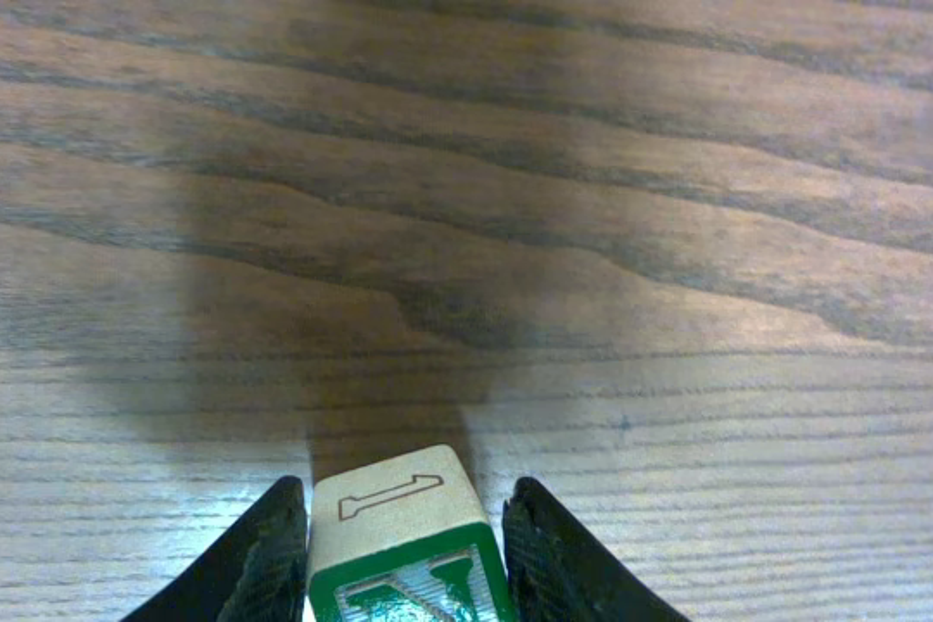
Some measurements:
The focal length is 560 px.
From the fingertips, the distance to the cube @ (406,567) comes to 0.012 metres.
